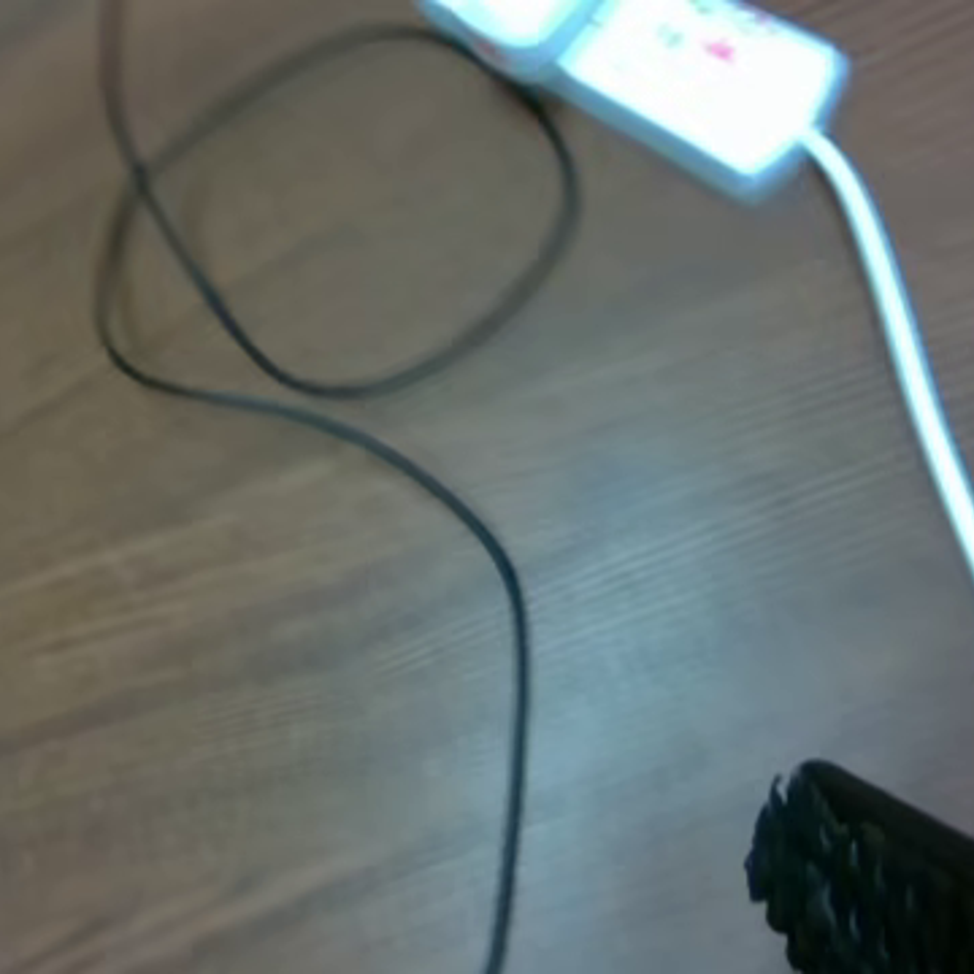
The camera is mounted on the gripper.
**Which horizontal and vertical shift centers the end effector on the white adapter at pixel <718, 82>? (in inches) Positive means right and up.**
(6, 3)

**How far forward must the end effector still travel before its fingertips come level with the white adapter at pixel <718, 82>? (in inches)**
13

